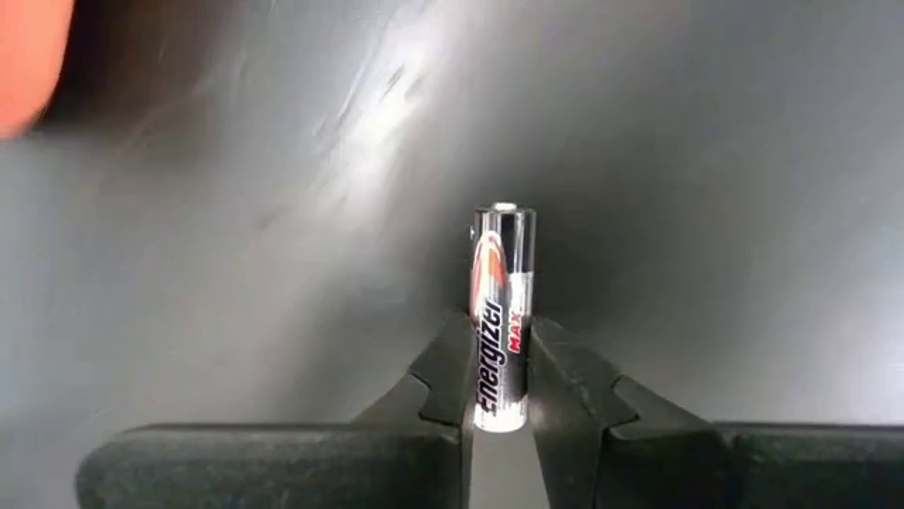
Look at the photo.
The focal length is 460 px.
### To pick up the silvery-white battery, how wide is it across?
1.3 cm

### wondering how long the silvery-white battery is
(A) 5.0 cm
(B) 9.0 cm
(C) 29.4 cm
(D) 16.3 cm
A

